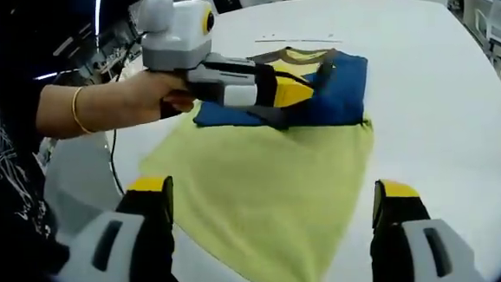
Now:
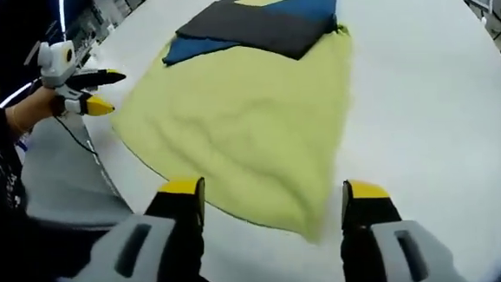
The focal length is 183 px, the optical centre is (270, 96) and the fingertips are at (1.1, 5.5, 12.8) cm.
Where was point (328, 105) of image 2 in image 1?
[339, 204]
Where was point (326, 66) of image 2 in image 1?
[344, 162]
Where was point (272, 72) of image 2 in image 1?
[294, 163]
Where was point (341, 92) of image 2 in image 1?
[352, 193]
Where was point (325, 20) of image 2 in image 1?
[352, 108]
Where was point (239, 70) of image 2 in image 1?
[264, 155]
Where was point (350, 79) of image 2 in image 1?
[363, 180]
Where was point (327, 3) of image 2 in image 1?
[357, 84]
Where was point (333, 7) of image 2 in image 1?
[362, 91]
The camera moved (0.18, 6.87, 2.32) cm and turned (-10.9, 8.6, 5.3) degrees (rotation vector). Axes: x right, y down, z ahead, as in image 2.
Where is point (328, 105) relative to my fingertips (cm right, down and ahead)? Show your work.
In image 1: (339, 204)
Lens distortion: too large to triangulate
Depth by eye ≈ 16.2 cm
Right of the camera ≈ 5.4 cm
Down from the camera ≈ 0.8 cm
From the fingertips = (right, down, depth) − fingertips = (5.4, 0.8, 16.2) − (1.1, 5.5, 12.8) = (4.3, -4.7, 3.4) cm
Between the fingers? no
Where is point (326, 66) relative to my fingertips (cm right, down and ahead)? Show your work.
In image 1: (344, 162)
Lens distortion: too large to triangulate
Depth by eye ≈ 19.3 cm
Right of the camera ≈ 6.2 cm
Down from the camera ≈ -3.3 cm
From the fingertips = (right, down, depth) − fingertips = (6.2, -3.3, 19.3) − (1.1, 5.5, 12.8) = (5.1, -8.8, 6.5) cm
Between the fingers? no
